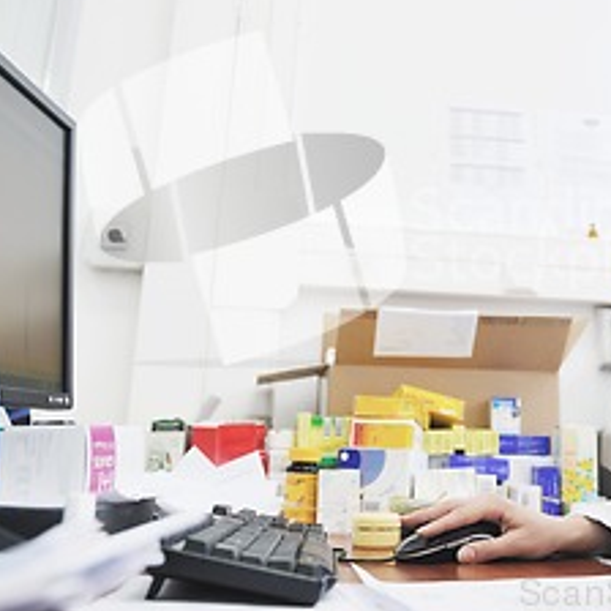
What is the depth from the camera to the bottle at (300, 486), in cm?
92.3
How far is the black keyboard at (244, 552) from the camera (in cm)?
47.6
